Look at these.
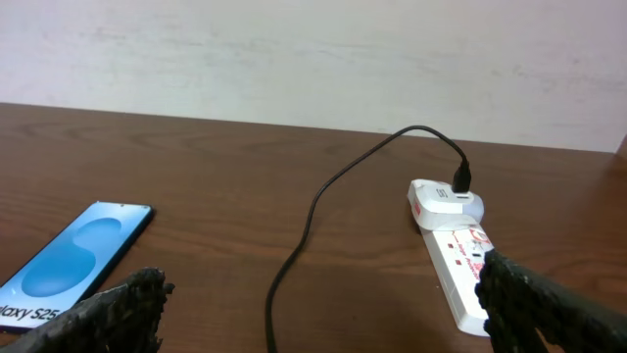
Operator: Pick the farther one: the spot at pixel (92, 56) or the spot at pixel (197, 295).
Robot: The spot at pixel (92, 56).
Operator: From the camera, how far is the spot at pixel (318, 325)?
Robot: Approximately 26.2 centimeters.
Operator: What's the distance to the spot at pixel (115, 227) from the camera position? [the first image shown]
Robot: Approximately 33.3 centimeters.
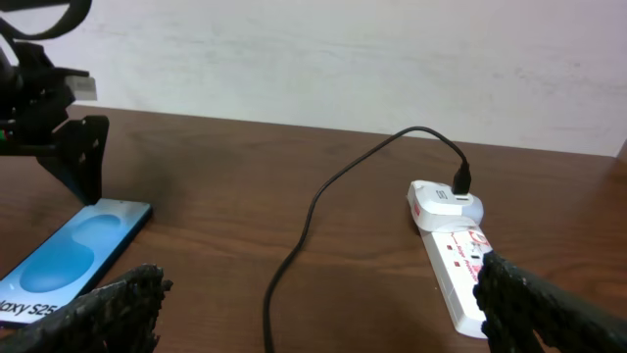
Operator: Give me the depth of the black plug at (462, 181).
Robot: Approximately 36.5 centimeters.
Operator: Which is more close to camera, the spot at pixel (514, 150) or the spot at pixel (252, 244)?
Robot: The spot at pixel (252, 244).
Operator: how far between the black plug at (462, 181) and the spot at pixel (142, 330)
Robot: Approximately 35.8 centimeters.
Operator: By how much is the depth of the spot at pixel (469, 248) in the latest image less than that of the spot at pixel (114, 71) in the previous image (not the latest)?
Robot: 27.1 centimeters.
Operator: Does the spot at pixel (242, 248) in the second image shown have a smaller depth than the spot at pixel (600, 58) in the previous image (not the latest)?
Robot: Yes.
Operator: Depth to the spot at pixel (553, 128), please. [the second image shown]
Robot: Approximately 60.3 centimeters.
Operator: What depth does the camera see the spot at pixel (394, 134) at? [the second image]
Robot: Approximately 62.3 centimeters.
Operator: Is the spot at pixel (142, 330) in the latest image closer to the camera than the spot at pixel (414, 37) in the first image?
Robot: Yes.
